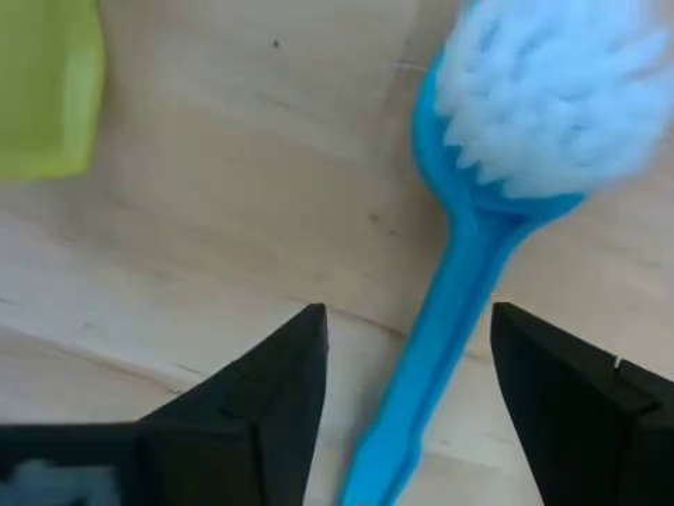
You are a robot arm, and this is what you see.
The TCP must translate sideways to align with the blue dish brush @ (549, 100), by 2 centimetres to the right.
